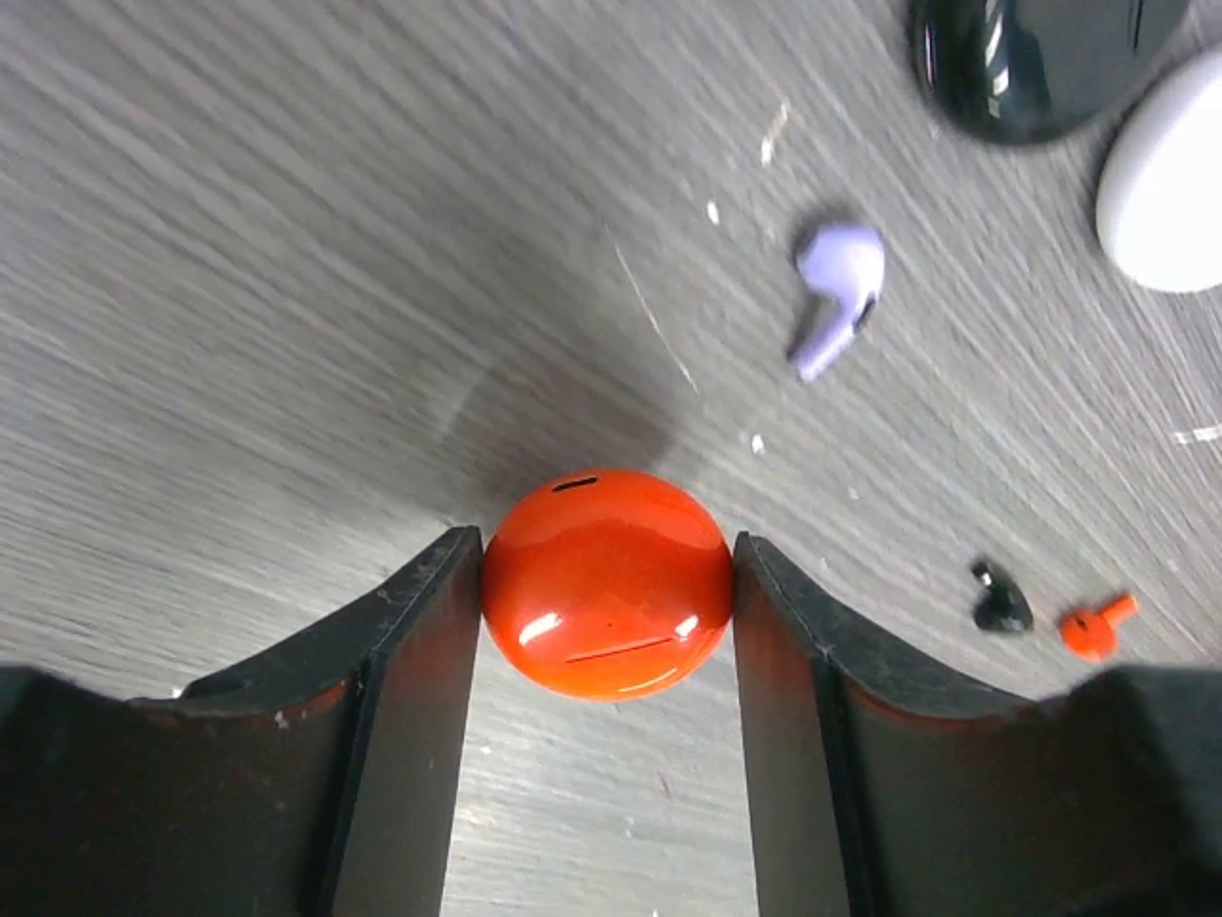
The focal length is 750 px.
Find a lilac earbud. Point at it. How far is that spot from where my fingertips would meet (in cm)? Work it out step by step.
Where the fingertips would meet: pixel (600, 546), depth ~ 14.9 cm
Lilac earbud: pixel (842, 258), depth ~ 14.3 cm
Forward = object depth - fingertip depth = 14.3 - 14.9 = -0.6 cm
Right of the fingertips ~ 4.6 cm
Down from the fingertips ~ -5.6 cm
Total distance = sqrt(forward**2 + right**2 + down**2) = sqrt((-0.6)**2 + 4.6**2 + (-5.6)**2) = 7.3 cm
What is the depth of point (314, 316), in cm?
12.6
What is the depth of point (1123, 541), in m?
0.24
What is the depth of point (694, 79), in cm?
12.5
